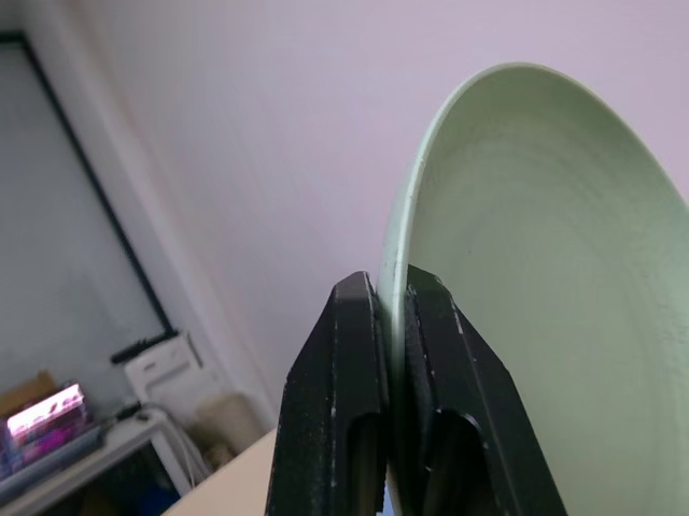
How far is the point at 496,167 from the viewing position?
0.477 ft

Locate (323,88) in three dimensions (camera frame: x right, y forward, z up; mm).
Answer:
(-32, 879, 353)

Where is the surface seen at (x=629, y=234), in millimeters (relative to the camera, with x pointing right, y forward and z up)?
(126, 182, 10)

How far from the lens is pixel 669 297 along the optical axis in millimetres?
181

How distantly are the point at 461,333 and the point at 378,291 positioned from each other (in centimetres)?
1.9

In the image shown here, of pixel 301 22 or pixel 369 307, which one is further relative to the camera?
pixel 301 22

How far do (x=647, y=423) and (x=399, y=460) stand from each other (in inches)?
5.82

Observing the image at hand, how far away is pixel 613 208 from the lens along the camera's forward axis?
179 mm

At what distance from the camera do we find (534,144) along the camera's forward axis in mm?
156

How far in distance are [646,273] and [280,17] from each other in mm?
908

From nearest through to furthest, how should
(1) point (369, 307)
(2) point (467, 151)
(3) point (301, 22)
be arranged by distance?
(1) point (369, 307) < (2) point (467, 151) < (3) point (301, 22)

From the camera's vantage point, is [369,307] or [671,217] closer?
[369,307]

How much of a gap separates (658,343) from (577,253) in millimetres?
55

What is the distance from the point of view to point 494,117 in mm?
140

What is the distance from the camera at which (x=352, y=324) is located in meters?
0.07

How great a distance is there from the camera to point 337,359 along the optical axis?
0.07 m

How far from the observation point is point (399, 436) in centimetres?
6.9
